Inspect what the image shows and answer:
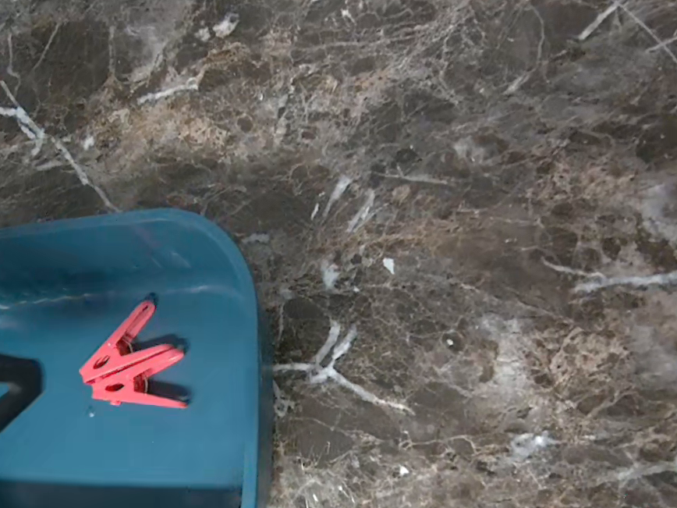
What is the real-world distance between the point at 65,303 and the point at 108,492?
4.39 inches

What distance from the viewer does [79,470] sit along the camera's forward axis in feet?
0.88

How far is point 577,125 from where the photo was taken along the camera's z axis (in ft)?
0.95

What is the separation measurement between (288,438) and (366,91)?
18.1 centimetres

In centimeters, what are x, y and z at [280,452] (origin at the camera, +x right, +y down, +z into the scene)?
(-3.0, 9.6, 26.1)

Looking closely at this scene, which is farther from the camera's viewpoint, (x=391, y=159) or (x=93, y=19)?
(x=93, y=19)

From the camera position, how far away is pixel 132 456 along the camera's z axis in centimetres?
26.6

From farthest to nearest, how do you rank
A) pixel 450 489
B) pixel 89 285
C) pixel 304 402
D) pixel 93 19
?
pixel 93 19
pixel 89 285
pixel 304 402
pixel 450 489

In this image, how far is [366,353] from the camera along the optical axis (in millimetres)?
270

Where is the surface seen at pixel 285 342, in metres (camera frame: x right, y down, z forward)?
(-0.029, 0.045, 0.278)

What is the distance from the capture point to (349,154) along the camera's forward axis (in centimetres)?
30.5

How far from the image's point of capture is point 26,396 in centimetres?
19.8

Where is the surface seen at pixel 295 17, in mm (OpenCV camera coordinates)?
(-29, -127, 337)

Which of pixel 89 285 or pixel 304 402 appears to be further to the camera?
pixel 89 285

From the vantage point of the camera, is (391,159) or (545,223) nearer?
(545,223)

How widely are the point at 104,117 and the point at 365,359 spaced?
225 millimetres

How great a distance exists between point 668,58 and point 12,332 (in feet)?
1.24

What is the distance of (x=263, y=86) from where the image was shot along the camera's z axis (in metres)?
0.33

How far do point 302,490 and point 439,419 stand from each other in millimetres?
75

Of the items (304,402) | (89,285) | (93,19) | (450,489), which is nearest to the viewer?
(450,489)

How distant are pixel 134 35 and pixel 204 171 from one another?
11.0 centimetres

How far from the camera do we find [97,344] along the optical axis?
0.29 m

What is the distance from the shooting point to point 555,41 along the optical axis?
30.5cm
